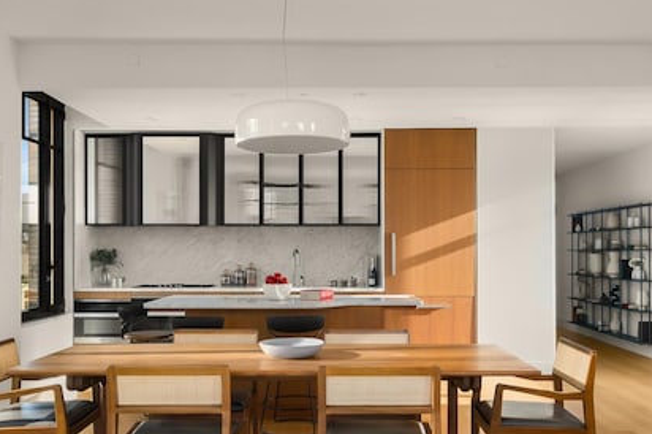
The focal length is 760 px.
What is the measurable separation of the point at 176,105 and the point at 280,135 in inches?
117

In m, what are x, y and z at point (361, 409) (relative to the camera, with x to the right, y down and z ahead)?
(0.14, 0.76, 2.99)

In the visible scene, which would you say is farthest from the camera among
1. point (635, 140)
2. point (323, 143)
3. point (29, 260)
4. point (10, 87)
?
point (635, 140)

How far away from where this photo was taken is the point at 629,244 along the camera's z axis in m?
9.33

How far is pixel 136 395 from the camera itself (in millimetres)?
3014

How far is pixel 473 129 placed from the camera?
7.57 metres

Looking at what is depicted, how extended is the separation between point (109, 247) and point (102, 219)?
524 mm

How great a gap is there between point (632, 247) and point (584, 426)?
631 centimetres

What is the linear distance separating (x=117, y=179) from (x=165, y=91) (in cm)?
272

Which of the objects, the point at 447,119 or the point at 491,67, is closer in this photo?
the point at 491,67

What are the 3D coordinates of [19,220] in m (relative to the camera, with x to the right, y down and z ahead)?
(-2.23, 0.03, 5.64)

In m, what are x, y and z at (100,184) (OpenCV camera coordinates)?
(-2.40, -0.34, 8.22)

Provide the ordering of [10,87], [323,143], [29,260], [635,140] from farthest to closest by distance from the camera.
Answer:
[635,140], [29,260], [10,87], [323,143]

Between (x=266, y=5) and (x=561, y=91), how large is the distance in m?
2.35

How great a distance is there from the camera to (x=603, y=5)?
15.5ft

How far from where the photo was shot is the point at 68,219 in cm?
728

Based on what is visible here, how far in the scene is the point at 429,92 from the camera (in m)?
5.75

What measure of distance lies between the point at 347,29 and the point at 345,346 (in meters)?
2.30

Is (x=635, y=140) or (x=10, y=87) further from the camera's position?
(x=635, y=140)

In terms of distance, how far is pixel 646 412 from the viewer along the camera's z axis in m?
5.66

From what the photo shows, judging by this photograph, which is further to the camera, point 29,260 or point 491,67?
point 29,260

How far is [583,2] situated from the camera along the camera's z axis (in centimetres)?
465

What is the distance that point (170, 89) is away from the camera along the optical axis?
5.72 m
